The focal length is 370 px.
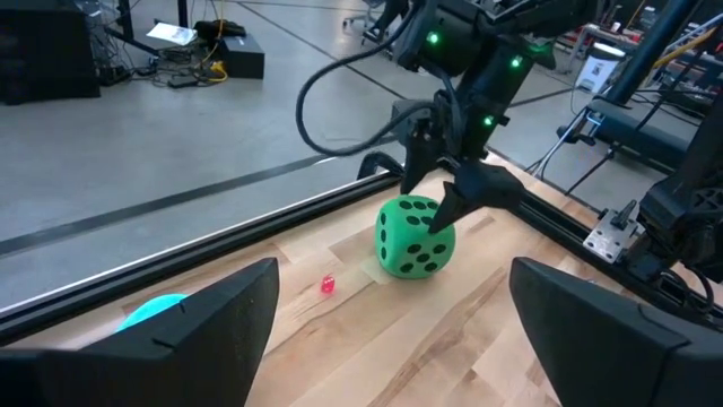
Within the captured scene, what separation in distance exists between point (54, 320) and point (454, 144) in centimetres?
40.4

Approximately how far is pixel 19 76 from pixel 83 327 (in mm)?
2410

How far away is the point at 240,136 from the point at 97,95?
0.929 meters

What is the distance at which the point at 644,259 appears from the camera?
0.538 meters

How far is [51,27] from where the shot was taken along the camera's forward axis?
1.950 metres

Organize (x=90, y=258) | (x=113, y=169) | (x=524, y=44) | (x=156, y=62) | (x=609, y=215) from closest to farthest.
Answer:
(x=524, y=44)
(x=609, y=215)
(x=90, y=258)
(x=113, y=169)
(x=156, y=62)

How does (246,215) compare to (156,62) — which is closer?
(246,215)

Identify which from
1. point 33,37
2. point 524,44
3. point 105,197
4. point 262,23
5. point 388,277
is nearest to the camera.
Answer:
point 524,44

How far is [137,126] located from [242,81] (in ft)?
3.348

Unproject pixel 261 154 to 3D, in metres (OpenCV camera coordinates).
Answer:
(-0.612, -0.311, 2.167)

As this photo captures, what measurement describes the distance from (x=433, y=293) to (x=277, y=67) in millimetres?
3290

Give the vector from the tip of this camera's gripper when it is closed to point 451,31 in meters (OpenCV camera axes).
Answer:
(0.066, -0.174, 0.212)

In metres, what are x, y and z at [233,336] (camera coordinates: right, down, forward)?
(-0.028, 0.027, 0.077)

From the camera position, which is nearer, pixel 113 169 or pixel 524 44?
pixel 524 44

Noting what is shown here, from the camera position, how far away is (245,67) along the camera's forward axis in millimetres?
2977

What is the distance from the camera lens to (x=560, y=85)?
4.922 m

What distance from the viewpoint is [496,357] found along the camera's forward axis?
0.403 metres

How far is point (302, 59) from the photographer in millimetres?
3609

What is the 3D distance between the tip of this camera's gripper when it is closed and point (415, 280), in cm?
36.9

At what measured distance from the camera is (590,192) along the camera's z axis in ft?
8.334

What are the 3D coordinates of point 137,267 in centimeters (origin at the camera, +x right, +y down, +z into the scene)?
(-23.4, 6.2, 37.3)

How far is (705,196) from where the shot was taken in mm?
463

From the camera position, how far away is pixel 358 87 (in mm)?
3362

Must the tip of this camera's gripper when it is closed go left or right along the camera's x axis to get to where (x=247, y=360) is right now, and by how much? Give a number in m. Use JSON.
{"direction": "left", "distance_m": 0.037}

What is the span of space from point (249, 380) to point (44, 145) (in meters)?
2.328

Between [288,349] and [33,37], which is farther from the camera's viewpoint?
[33,37]

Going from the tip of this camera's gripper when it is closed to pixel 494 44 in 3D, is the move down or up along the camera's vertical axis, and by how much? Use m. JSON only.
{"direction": "up", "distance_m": 0.168}
